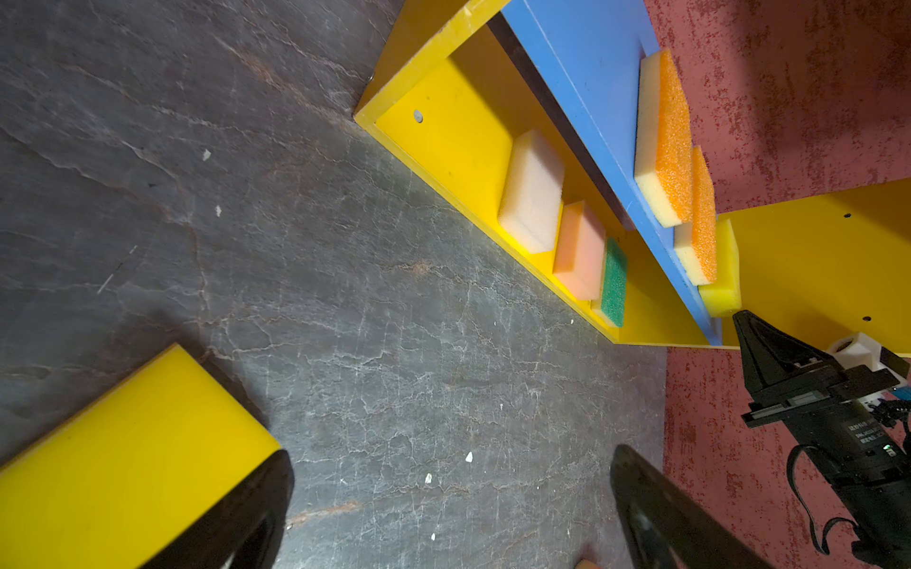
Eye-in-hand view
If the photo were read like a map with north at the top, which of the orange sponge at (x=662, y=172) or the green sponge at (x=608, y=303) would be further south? The green sponge
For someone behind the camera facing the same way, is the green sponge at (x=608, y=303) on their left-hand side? No
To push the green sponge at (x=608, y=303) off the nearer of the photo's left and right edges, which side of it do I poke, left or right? Left
